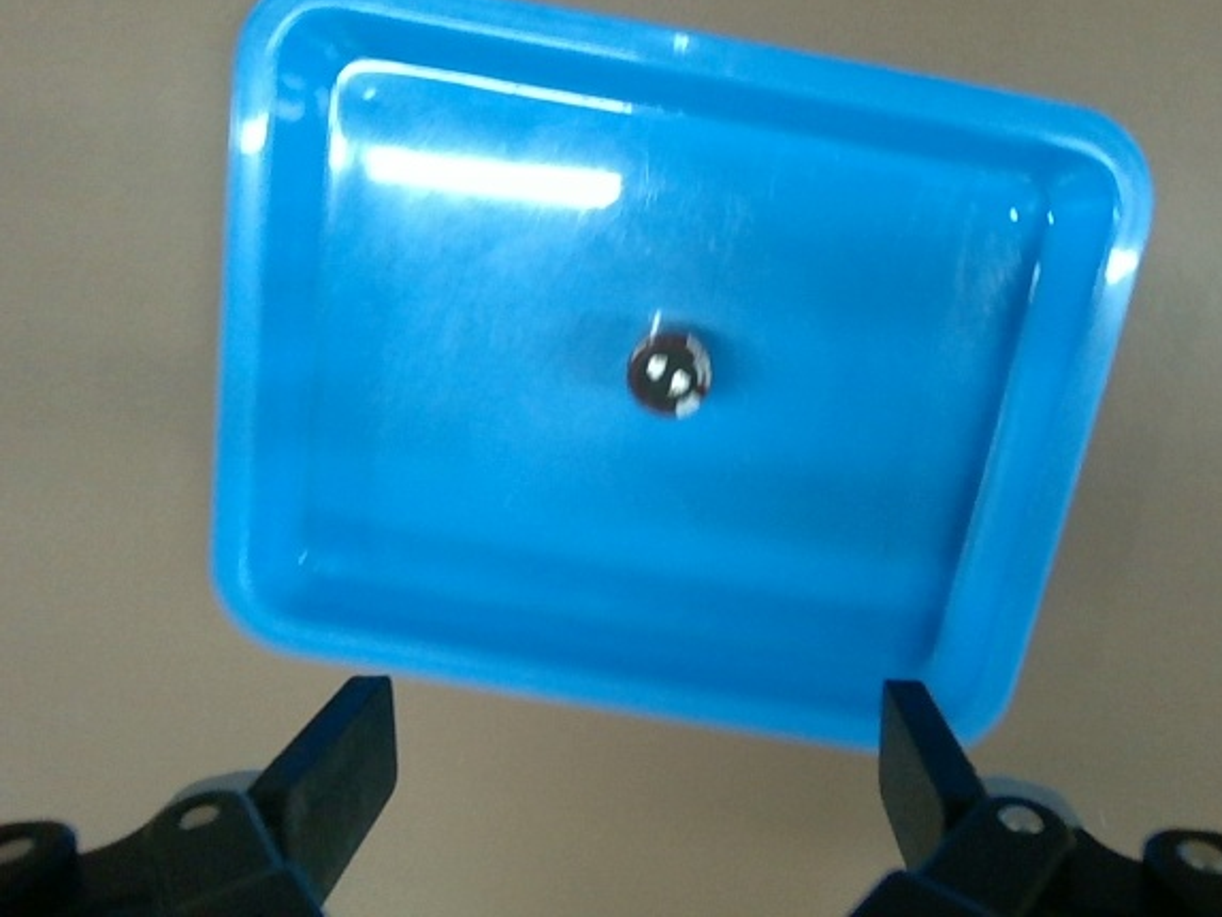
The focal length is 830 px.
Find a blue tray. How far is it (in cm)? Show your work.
Pixel: (1005, 598)
Opposite edges: (221, 295), (1084, 448)
Apparent size = √((1084 - 221)² + (448 - 295)²) = 876 px
Actual size ≈ 33.5 cm
Distance from the camera = focal length × actual size / apparent size = 830 × 33.5 / 876 = 31.7 cm
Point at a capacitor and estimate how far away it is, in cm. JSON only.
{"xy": [668, 369], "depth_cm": 29.4}
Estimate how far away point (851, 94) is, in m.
0.29
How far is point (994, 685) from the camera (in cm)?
34.3
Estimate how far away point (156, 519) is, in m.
0.36
